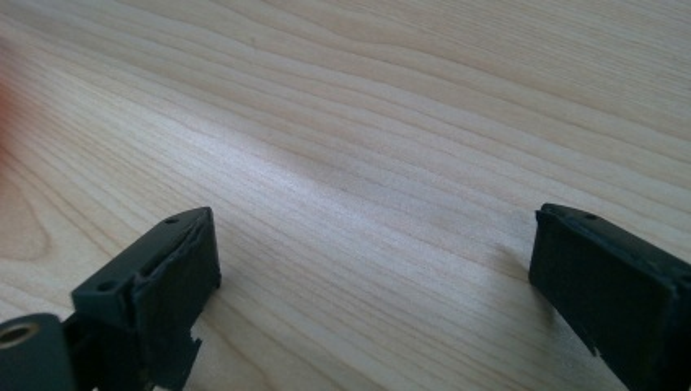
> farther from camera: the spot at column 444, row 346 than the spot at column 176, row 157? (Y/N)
N
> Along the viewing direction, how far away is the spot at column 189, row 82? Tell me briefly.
About 136 mm from the camera.
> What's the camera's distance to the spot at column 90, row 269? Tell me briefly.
I'd estimate 102 mm.
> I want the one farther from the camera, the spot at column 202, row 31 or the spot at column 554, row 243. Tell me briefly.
The more distant is the spot at column 202, row 31.
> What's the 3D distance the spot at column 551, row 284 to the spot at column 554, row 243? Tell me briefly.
Straight line: 10 mm.
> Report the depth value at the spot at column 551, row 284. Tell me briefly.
About 81 mm from the camera.
